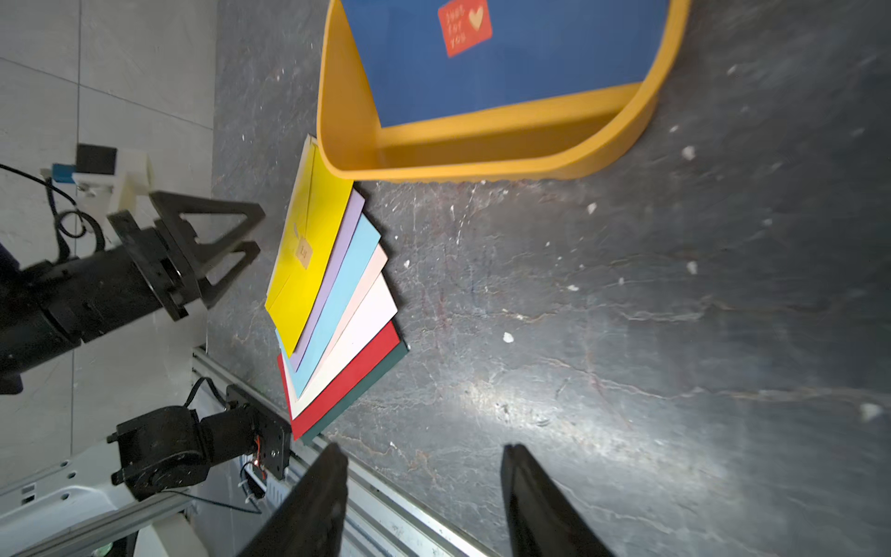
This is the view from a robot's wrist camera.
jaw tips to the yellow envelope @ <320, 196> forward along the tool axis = 31.2 cm
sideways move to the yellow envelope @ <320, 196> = left: 13.4 cm
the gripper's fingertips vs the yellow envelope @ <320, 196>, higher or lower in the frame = lower
